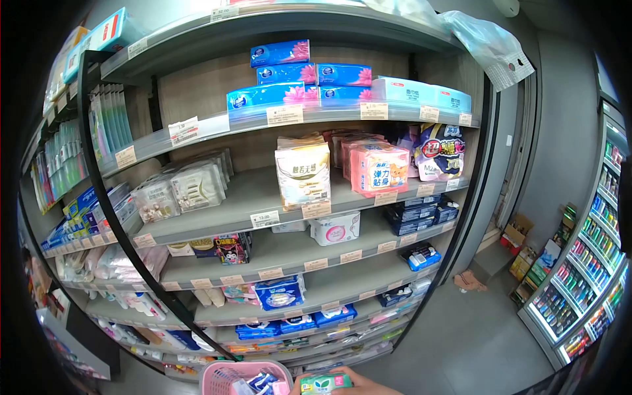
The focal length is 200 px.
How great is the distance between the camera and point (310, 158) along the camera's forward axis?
1.085ft

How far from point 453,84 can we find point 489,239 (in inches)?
82.88

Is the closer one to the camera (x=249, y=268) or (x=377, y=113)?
(x=377, y=113)

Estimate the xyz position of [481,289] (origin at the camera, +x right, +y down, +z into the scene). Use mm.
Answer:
(1584, 848, 1498)

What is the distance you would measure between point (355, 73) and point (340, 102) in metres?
0.083

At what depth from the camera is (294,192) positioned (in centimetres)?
35.5

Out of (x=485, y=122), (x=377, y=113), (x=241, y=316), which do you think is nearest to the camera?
(x=377, y=113)

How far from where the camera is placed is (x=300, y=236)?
54.5 centimetres

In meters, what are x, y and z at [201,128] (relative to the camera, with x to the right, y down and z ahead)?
(-0.193, -0.121, 0.252)

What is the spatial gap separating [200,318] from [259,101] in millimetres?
645

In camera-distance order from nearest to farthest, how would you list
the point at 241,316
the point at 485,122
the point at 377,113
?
the point at 377,113
the point at 485,122
the point at 241,316

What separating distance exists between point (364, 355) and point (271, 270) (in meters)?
1.203

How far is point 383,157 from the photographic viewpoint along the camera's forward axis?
368mm

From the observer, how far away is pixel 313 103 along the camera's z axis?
423 millimetres

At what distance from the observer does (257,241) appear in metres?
0.535

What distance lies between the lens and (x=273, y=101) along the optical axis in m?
0.290

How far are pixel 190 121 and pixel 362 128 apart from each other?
0.559 m

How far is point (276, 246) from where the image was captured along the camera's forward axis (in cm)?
51.1

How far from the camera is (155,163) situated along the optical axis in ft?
1.592

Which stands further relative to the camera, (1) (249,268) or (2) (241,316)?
(2) (241,316)

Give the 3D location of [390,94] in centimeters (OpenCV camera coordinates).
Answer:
(13.8, -24.3, 37.6)

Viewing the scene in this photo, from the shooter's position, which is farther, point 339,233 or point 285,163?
point 339,233

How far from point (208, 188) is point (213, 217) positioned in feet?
0.223
